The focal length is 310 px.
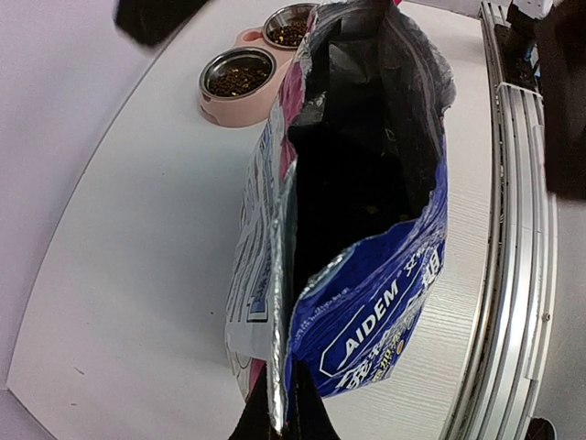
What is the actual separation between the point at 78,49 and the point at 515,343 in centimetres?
85.3

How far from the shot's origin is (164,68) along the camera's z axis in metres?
0.606

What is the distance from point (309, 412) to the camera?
2.55 inches

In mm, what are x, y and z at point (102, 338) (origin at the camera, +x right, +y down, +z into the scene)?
(-282, 191, 398)

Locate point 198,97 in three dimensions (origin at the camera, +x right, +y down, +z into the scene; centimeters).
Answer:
(-16.3, -22.1, 54.6)

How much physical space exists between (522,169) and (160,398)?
0.634m

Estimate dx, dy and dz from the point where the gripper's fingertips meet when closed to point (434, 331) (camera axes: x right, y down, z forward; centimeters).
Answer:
(18.7, 9.3, 24.7)

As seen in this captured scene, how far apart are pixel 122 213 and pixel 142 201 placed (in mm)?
43

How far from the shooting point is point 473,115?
0.445 meters

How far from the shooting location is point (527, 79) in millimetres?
439

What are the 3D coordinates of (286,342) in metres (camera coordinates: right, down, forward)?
(0.000, 0.032, 0.073)

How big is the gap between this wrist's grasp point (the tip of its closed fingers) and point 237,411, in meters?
0.320

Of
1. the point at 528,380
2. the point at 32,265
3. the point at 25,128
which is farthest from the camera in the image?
the point at 32,265

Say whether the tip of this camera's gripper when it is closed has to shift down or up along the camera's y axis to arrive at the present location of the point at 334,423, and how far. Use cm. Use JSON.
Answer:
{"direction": "down", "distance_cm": 20.0}

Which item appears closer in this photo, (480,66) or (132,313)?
(132,313)

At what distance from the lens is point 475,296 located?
345 mm

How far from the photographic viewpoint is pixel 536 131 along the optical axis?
403 millimetres

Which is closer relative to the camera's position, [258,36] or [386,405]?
[386,405]

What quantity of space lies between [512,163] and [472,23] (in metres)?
0.401

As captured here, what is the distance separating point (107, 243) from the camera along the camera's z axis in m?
0.458

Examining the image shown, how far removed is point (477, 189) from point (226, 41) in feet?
1.881

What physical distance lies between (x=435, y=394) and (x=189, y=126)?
56.1 centimetres

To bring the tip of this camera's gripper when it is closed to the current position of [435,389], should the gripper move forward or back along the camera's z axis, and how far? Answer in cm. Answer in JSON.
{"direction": "forward", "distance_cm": 21.9}

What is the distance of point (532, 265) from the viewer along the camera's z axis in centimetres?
33.3

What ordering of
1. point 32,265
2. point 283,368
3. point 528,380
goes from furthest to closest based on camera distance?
point 32,265
point 528,380
point 283,368

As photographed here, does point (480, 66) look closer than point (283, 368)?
No

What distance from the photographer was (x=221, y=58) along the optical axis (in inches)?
19.82
